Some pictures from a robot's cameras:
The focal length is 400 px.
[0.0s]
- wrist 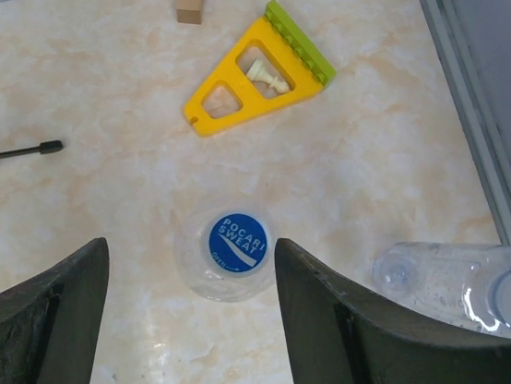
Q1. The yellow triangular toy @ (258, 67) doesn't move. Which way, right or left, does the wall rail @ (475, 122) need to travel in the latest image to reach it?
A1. left

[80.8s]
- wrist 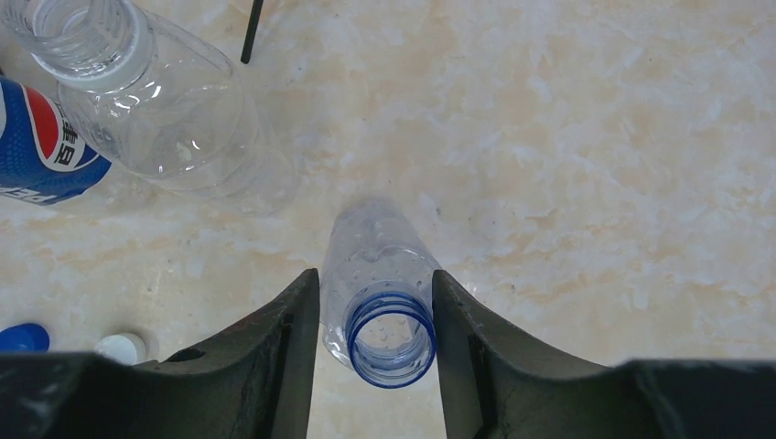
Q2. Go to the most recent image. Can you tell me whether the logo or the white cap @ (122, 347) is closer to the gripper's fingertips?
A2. logo

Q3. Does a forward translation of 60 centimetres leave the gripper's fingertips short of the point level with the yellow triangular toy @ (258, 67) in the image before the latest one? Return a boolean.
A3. False

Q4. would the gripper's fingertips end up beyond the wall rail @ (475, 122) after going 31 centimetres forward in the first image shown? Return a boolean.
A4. True

